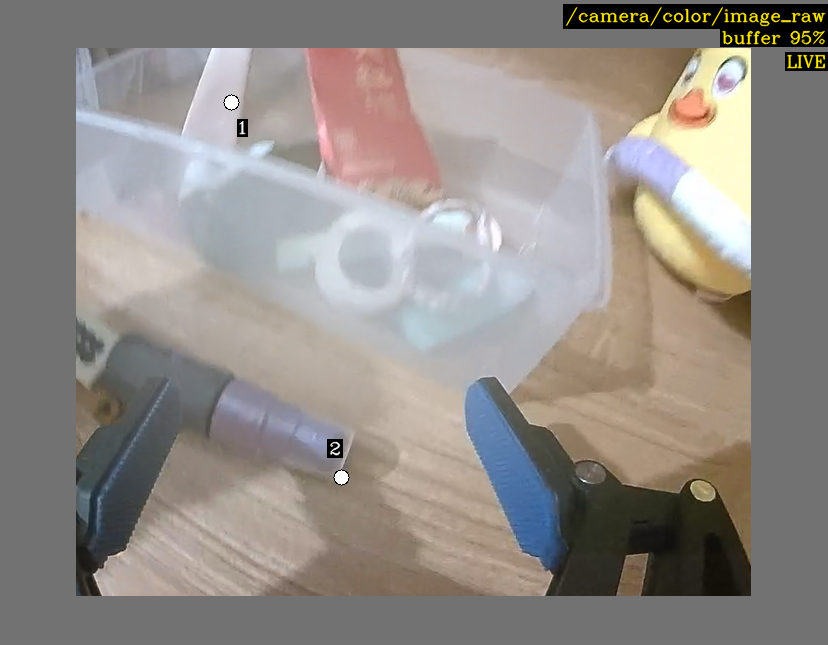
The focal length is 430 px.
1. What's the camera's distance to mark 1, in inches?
8.3 in
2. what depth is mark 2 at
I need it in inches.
5.8 in
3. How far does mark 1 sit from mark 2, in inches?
8.3 in
